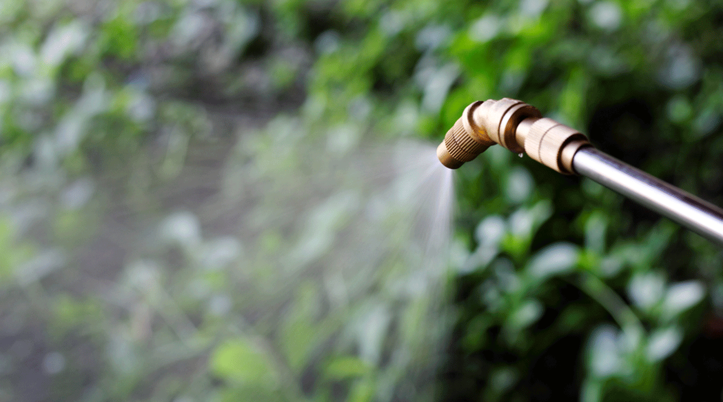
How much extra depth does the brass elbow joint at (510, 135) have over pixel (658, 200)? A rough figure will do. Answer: 6 centimetres
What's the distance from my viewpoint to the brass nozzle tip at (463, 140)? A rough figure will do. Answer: 31 centimetres
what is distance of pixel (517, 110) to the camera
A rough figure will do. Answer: 28 centimetres
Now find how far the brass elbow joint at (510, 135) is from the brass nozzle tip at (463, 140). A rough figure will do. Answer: 3 centimetres
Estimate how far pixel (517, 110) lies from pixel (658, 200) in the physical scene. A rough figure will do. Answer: 8 centimetres
